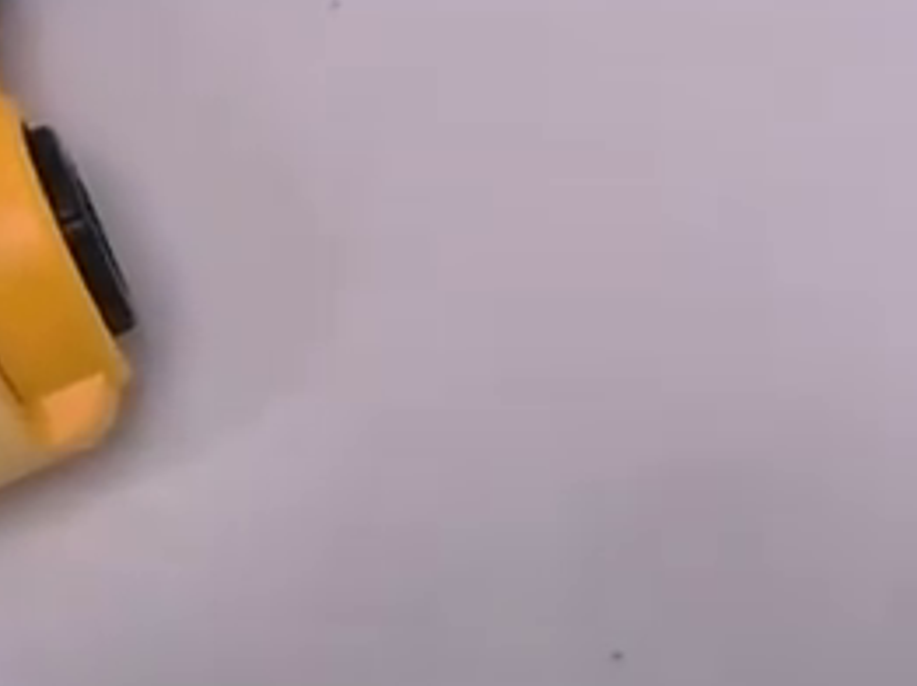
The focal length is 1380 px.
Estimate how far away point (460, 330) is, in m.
0.180
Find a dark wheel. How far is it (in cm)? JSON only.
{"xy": [61, 180], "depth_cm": 15.0}
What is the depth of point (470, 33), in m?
0.192
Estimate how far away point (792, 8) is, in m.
0.199
